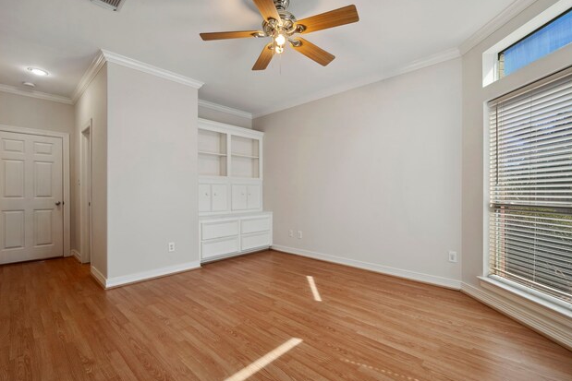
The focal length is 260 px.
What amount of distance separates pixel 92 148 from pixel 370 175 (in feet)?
12.2

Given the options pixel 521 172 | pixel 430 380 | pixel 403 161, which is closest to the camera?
pixel 430 380

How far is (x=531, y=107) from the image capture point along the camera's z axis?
2.16 meters

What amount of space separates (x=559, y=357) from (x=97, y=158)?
186 inches

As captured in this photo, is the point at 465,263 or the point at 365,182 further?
the point at 365,182

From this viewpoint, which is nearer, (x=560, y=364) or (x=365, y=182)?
(x=560, y=364)

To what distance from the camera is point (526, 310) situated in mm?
2097

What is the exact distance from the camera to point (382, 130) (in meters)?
3.50

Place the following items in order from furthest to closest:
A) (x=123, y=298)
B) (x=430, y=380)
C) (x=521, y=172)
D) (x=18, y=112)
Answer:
(x=18, y=112) → (x=123, y=298) → (x=521, y=172) → (x=430, y=380)

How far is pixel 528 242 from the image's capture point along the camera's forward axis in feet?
7.29

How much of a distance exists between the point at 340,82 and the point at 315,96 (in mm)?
549

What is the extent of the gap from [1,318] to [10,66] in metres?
3.00

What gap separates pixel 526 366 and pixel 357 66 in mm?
3258

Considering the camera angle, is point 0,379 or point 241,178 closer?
point 0,379

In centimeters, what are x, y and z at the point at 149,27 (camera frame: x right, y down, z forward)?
(-131, -157, 252)

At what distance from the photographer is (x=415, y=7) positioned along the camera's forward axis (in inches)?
88.5

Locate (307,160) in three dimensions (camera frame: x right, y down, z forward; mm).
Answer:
(364, -518, 4421)

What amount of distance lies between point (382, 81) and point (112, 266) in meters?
4.08

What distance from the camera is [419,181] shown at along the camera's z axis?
3.18 metres

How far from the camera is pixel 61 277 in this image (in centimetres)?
343

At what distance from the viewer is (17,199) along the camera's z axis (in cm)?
406

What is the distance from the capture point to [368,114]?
3.64m

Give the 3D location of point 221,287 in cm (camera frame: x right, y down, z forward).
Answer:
(-75, 113, 303)
